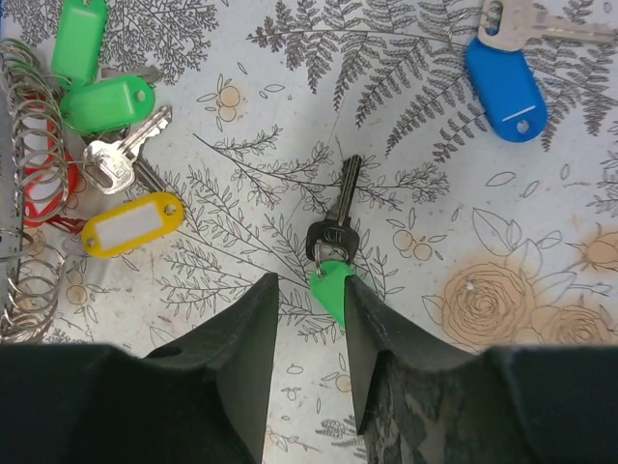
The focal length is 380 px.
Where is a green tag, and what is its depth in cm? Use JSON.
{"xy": [82, 21], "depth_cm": 17.8}
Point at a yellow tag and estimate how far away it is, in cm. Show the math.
Location: (145, 219)
Edges: (83, 244), (182, 204)
Size in the image = sqrt((182 - 83)**2 + (244 - 204)**2) = 107 px
Actual size ~ 4.8 cm
Distance = focal length * actual size / size in the image = 380 * 4.8 / 107 = 17.0 cm
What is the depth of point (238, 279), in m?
0.189
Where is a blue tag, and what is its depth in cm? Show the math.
Location: (500, 74)
Edges: (489, 47), (529, 139)
Size in the image = sqrt((529 - 489)**2 + (139 - 47)**2) = 100 px
Actual size ~ 4.2 cm
Distance = focal length * actual size / size in the image = 380 * 4.2 / 100 = 16.0 cm
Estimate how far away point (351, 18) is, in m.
0.165
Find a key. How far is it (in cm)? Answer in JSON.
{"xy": [333, 232], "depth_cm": 17.6}
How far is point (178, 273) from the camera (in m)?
0.193
